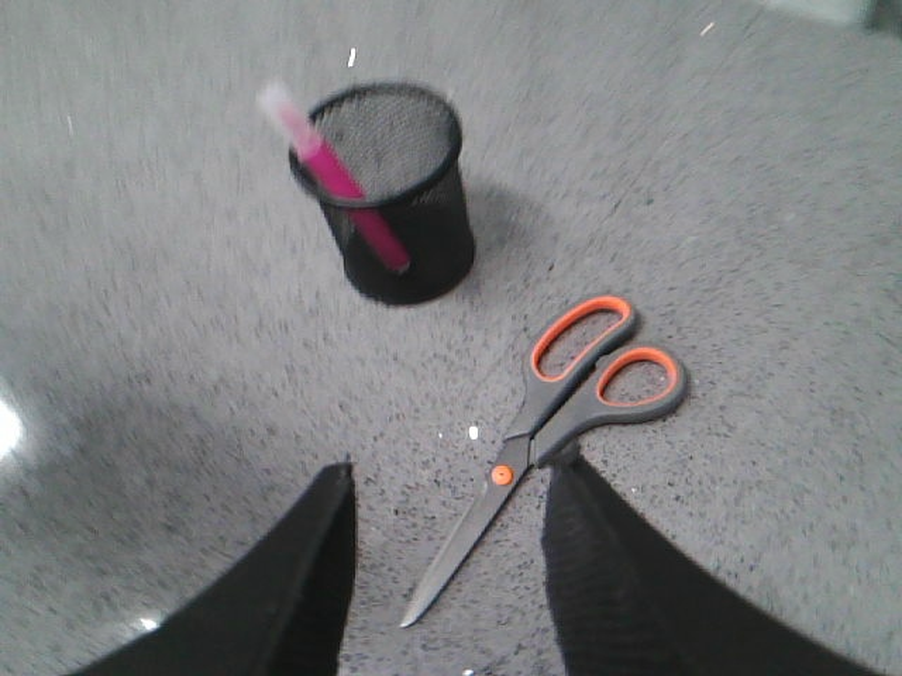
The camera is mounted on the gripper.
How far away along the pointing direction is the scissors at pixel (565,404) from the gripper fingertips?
It's 22.0cm.
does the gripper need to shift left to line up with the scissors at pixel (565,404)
No.
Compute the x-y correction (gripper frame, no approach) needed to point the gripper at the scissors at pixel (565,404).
Go 5.9cm right and 9.4cm down.
